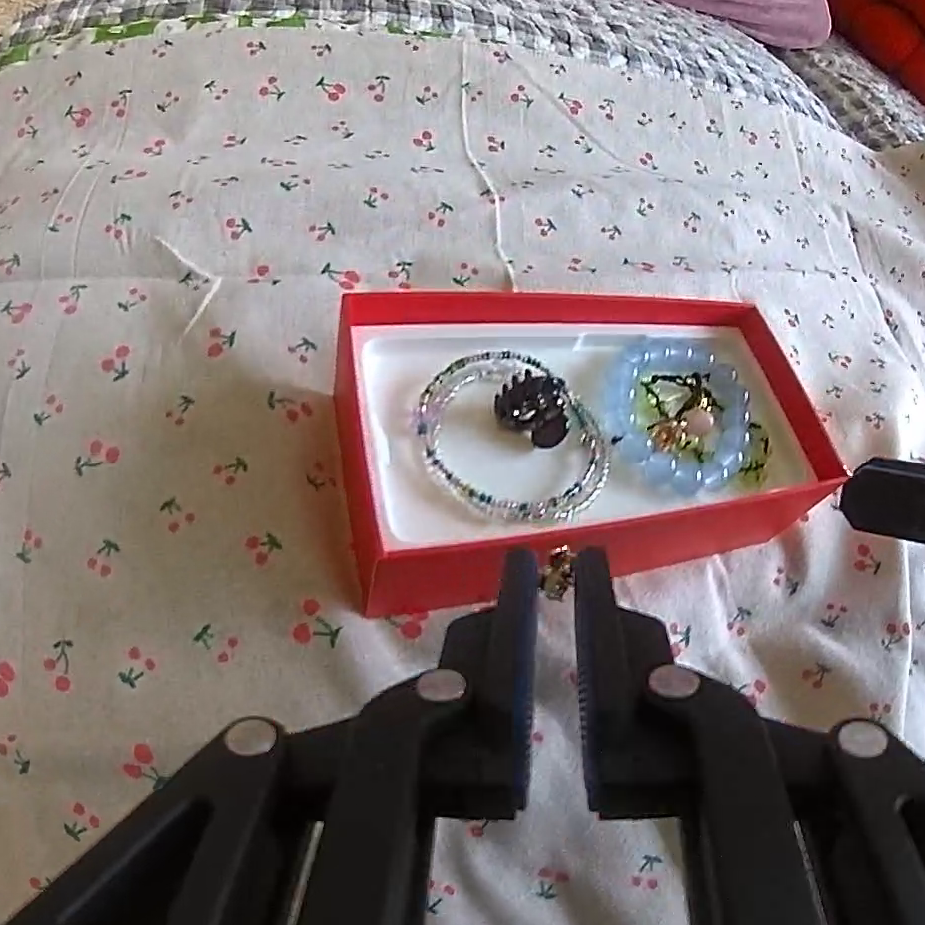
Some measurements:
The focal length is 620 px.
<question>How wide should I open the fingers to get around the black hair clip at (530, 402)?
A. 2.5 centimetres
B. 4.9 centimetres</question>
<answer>A</answer>
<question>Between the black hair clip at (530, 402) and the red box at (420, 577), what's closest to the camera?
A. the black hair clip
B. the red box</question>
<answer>B</answer>
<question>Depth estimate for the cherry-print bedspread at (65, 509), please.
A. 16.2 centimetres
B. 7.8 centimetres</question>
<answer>A</answer>
